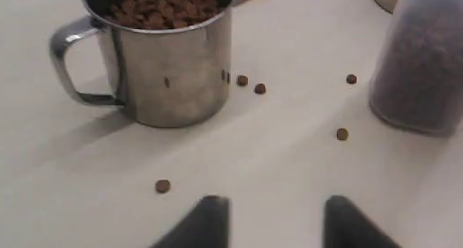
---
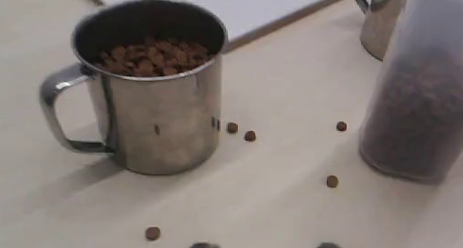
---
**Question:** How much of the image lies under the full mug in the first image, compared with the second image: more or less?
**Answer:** More.

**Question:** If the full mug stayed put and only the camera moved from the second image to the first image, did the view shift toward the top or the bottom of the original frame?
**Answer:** The bottom.

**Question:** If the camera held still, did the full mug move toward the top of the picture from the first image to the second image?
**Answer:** No.

